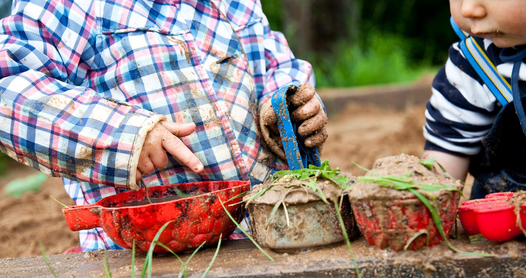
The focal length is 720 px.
<question>By how much does the camera's distance to the spot at pixel <155, 88> exceed its distance to the red plastic mold near <155, 215> in millimeters? Answer in JSON.</question>
<answer>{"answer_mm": 121}</answer>
<question>What distance separates the shirt pocket near <145, 66> from the camera in millimeters? Answer in JSON.</question>
<answer>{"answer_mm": 832}</answer>
<question>Next, the distance between the navy and white striped sleeve near <459, 108> and the red plastic mold near <155, 215>. Use millimeters. Answer in JSON.</question>
<answer>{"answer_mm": 433}</answer>
<question>The spot at pixel <72, 154> and the spot at pixel <488, 69>: which is further from the camera? Answer in JSON.</question>
<answer>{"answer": "spot at pixel <488, 69>"}</answer>
